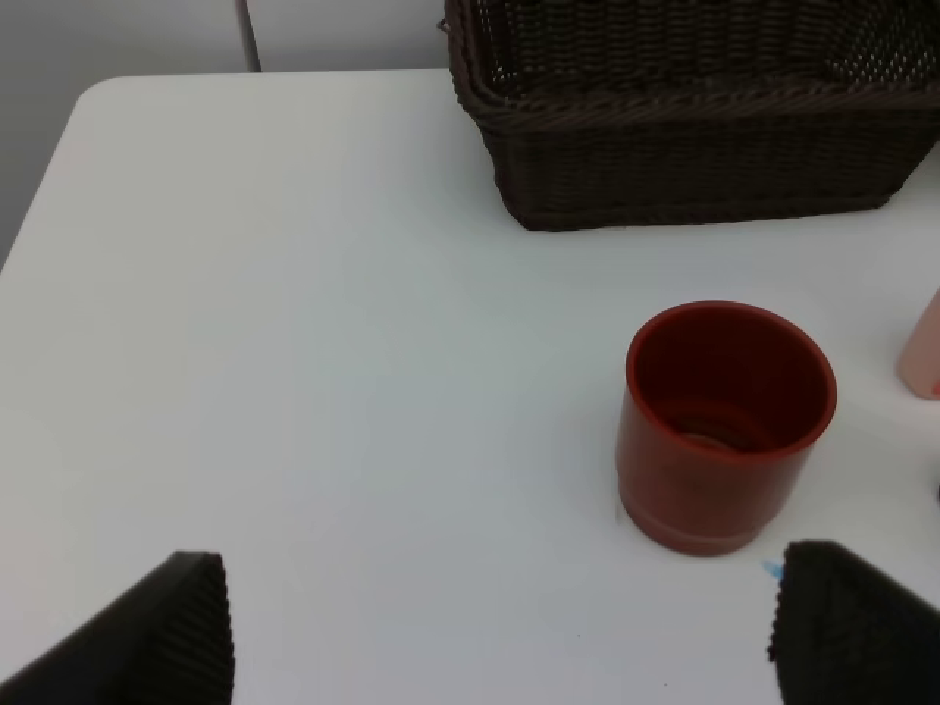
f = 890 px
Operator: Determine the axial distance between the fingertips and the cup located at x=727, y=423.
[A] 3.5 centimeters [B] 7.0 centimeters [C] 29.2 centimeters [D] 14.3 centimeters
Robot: C
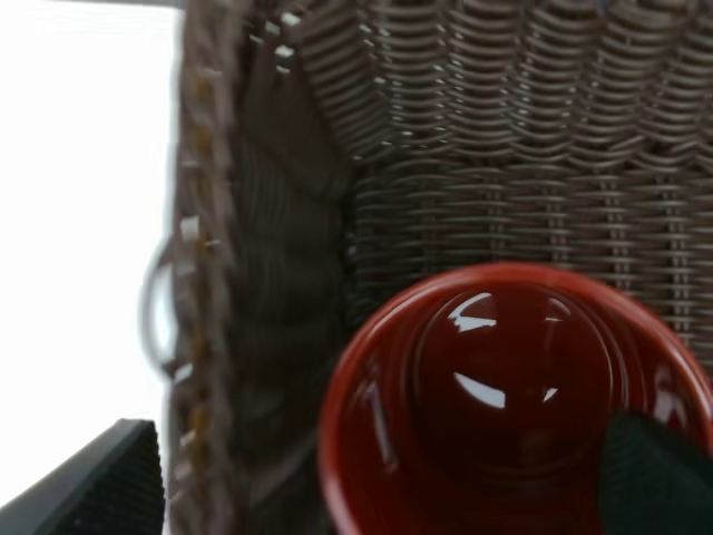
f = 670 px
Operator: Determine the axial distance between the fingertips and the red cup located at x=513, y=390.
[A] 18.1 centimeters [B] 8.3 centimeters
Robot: B
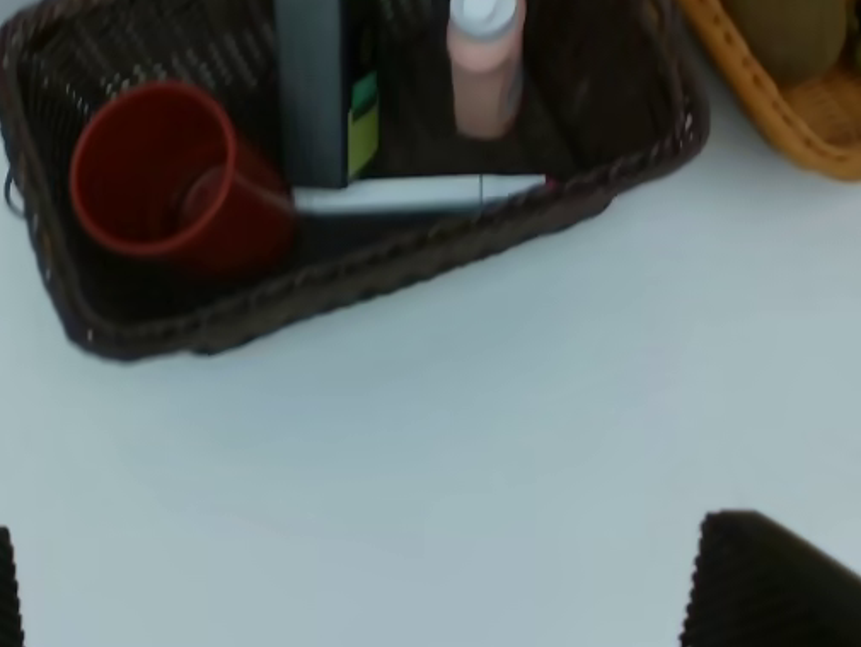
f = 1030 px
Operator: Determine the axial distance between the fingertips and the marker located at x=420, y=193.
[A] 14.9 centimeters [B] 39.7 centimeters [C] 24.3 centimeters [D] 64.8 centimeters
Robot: B
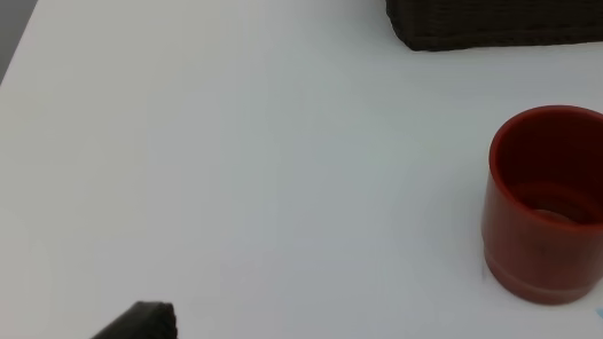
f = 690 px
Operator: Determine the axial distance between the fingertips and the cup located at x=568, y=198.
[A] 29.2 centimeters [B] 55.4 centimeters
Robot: A
